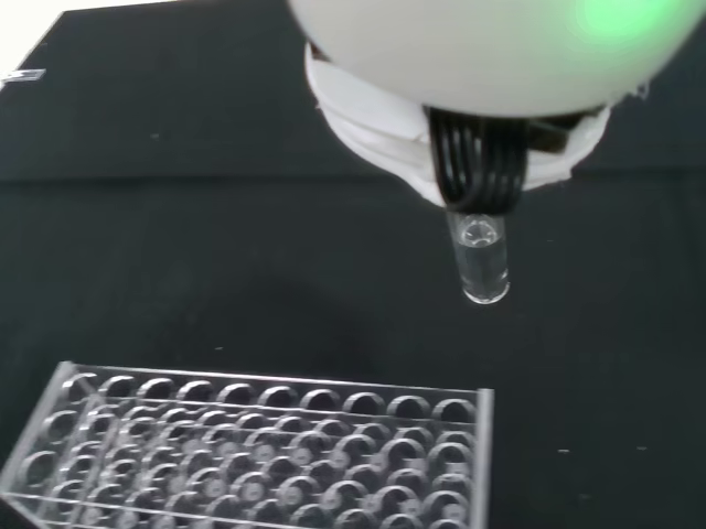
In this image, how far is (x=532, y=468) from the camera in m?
0.396

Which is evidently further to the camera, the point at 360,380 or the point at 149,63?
the point at 149,63

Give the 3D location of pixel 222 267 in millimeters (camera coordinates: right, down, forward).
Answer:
(-107, 1, 537)

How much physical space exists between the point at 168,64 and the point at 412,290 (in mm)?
430

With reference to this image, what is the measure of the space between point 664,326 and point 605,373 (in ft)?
0.182

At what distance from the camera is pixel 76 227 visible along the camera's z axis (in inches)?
23.29

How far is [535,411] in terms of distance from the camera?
41.9 centimetres

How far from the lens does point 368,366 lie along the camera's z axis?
45.7 centimetres

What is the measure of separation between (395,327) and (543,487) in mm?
144

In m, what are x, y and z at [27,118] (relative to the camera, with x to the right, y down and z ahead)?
(-0.347, -0.156, 0.717)

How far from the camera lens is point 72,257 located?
56.7 centimetres

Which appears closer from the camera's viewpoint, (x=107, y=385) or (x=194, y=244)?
(x=107, y=385)

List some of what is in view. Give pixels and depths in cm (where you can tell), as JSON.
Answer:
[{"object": "tube rack", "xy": [254, 452], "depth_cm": 41.3}, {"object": "test tube", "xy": [480, 258]}]

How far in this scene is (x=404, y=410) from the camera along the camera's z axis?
424mm

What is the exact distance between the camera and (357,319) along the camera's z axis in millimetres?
486

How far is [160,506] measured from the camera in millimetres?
403

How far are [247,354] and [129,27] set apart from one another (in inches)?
20.76

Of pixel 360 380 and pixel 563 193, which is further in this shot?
pixel 563 193
